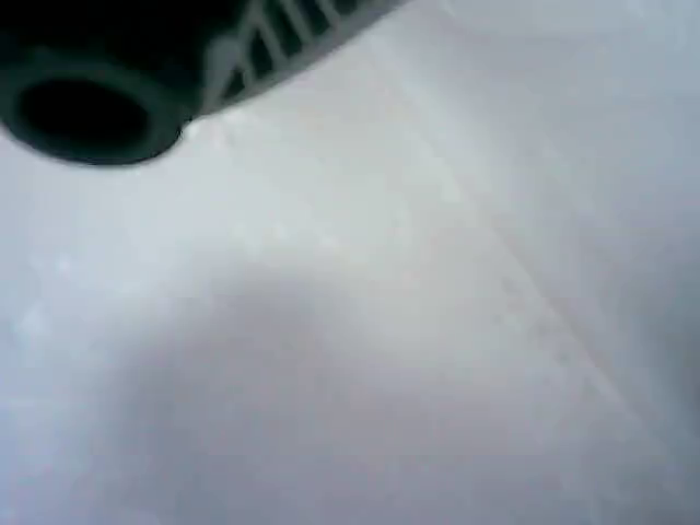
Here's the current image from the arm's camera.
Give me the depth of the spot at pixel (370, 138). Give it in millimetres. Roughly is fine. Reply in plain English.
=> In this image, the depth of the spot at pixel (370, 138) is roughly 143 mm.
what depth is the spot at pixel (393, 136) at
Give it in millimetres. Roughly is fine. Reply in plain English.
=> The spot at pixel (393, 136) appears at a camera distance of 143 mm.
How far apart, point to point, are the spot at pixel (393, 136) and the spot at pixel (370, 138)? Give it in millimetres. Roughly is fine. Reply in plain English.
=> In the real scene, the spot at pixel (393, 136) and the spot at pixel (370, 138) are separated by 7 mm, point to point.
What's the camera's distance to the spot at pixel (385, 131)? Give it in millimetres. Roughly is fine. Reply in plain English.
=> The camera sees the spot at pixel (385, 131) at a depth of 142 mm.
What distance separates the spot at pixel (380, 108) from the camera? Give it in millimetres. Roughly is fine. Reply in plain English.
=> The estimated depth of the spot at pixel (380, 108) from the camera is 138 mm.
